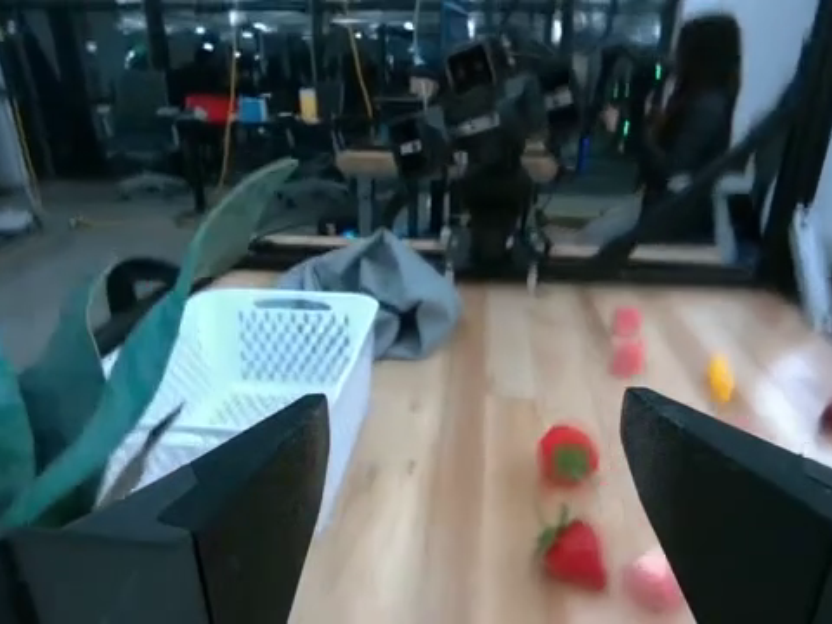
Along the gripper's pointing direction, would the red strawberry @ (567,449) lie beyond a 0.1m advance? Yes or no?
yes
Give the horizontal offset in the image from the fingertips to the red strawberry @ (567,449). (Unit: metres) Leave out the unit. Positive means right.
0.082
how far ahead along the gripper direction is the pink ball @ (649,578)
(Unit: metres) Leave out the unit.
0.130
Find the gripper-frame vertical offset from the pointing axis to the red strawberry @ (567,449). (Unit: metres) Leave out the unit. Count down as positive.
0.147
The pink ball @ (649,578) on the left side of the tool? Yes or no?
no
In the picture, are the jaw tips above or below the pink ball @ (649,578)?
above
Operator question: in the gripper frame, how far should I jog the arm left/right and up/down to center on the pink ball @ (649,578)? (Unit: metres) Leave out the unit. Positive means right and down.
[0.107, 0.171]
